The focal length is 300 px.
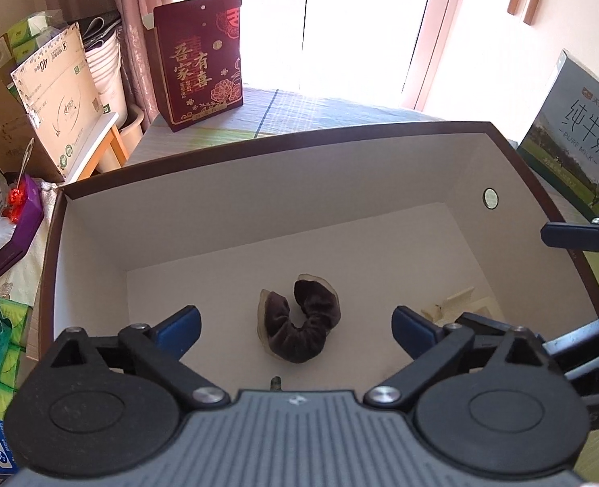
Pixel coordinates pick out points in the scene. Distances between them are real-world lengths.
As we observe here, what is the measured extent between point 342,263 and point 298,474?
0.753ft

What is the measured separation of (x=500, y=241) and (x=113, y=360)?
29.9 cm

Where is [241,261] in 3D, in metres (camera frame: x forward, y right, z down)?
(0.259, -0.051, 0.015)

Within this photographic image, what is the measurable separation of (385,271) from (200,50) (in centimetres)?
30.2

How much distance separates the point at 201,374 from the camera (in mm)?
205

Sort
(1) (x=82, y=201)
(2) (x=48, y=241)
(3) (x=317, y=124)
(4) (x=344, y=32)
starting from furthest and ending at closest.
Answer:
(4) (x=344, y=32) → (3) (x=317, y=124) → (1) (x=82, y=201) → (2) (x=48, y=241)

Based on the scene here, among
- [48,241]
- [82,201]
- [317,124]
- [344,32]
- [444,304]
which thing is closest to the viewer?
[48,241]

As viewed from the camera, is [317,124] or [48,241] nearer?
[48,241]

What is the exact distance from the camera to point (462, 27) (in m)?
0.877

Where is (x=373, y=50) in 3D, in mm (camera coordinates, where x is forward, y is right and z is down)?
(1273, 380, -986)

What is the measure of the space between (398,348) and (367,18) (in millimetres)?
1501

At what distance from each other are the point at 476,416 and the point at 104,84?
134.0 cm

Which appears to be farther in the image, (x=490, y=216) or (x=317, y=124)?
(x=317, y=124)

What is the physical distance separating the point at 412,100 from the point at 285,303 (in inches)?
63.68

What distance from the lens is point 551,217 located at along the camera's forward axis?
17.5 centimetres

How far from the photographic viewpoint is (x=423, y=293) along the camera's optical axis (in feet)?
0.836

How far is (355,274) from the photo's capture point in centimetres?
26.1

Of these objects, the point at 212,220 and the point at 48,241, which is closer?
the point at 48,241

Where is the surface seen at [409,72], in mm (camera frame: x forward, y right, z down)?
(1312, 578, -889)

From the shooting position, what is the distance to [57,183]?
27.18 inches

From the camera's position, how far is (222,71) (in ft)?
1.019

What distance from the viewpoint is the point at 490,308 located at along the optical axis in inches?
9.55

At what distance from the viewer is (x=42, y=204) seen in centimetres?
59.7
